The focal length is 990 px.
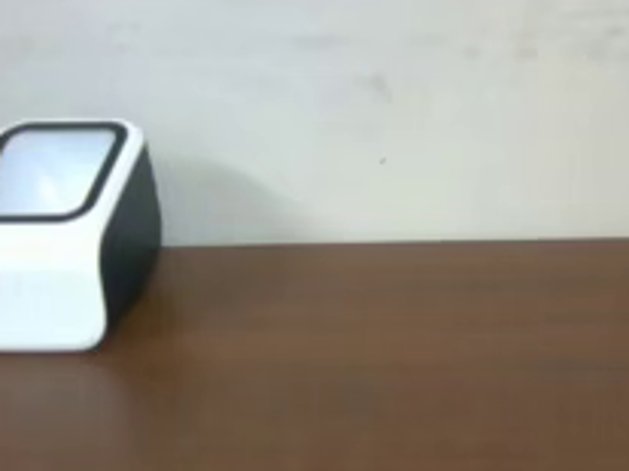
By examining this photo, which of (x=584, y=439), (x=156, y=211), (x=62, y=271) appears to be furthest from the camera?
(x=156, y=211)

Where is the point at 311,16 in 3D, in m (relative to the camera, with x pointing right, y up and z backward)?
(0.002, 0.127, -0.612)

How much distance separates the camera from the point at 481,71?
1.982 ft

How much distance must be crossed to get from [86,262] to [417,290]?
0.584 ft

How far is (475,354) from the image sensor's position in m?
0.499

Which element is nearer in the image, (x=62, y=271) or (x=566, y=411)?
(x=566, y=411)

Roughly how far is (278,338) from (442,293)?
0.099 m

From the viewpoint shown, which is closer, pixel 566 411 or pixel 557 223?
pixel 566 411

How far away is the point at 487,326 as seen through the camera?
0.523 metres

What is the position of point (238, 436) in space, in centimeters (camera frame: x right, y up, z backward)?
(-3.3, -9.1, -45.4)

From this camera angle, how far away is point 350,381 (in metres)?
0.488

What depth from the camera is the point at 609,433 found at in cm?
41.6

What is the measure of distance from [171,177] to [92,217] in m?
0.125

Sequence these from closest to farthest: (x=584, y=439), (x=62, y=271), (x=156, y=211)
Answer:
1. (x=584, y=439)
2. (x=62, y=271)
3. (x=156, y=211)

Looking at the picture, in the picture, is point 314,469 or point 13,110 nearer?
point 314,469

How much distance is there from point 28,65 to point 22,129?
0.053 metres

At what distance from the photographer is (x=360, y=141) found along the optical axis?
636 mm

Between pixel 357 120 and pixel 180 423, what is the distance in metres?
0.241

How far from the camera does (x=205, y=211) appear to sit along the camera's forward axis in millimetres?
674

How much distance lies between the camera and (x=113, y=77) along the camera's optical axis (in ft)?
2.136

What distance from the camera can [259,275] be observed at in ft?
2.033

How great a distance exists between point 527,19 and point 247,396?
277mm

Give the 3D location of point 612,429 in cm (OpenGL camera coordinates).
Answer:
(13.2, -8.6, -41.8)
